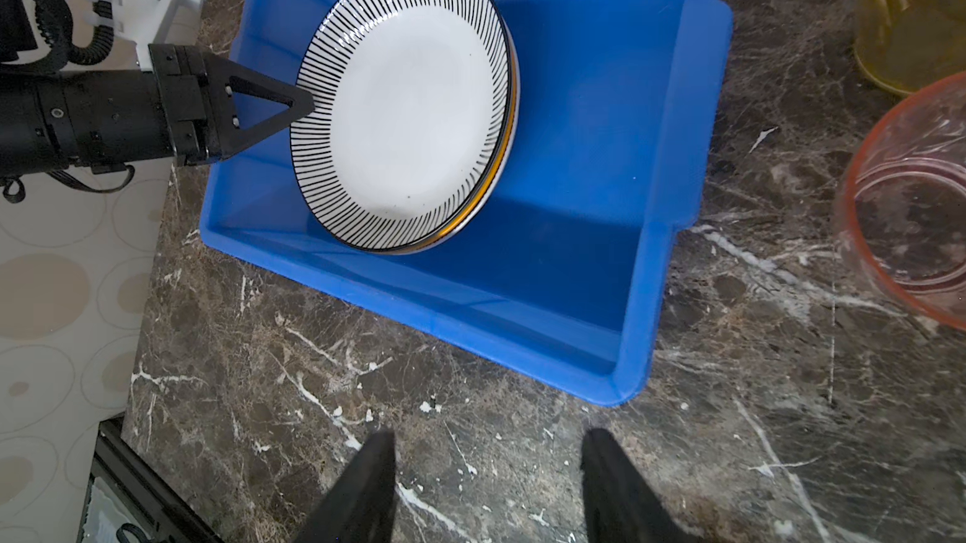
Query: If only the left half of the picture were kept, would the pink tumbler @ (958, 208) be cropped out?
Result: Yes
Query: If the image were rotated a full 360 degrees, which side would the pink tumbler @ (958, 208) be on, left or right?
Result: Right
